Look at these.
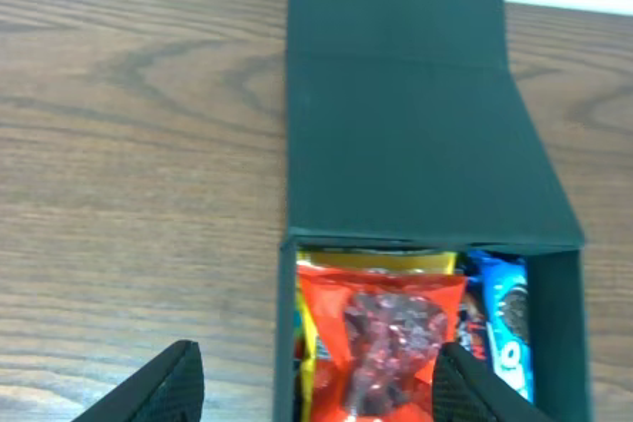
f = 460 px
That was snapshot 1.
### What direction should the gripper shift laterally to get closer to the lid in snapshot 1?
right

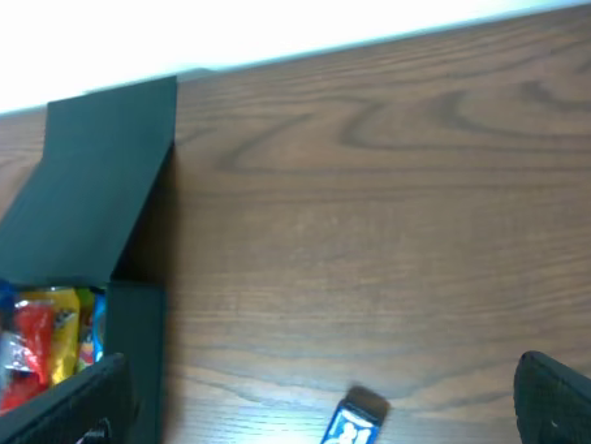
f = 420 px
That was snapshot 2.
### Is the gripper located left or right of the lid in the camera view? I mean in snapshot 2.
right

